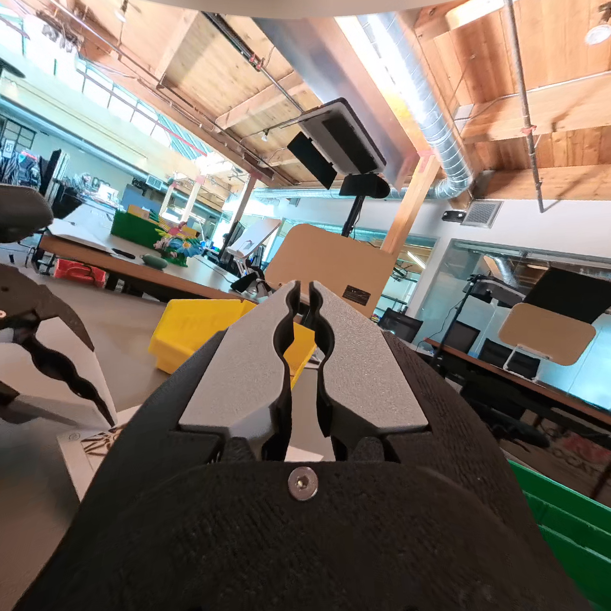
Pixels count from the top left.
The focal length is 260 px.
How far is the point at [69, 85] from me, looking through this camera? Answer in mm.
Depth: 4672 mm.
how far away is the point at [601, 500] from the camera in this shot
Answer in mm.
The depth is 2477 mm.
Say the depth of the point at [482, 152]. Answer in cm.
Estimated at 345.7 cm.
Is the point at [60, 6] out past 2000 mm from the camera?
Yes
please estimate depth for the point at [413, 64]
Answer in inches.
Close to 74.8 in.
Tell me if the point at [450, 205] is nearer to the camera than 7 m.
Yes
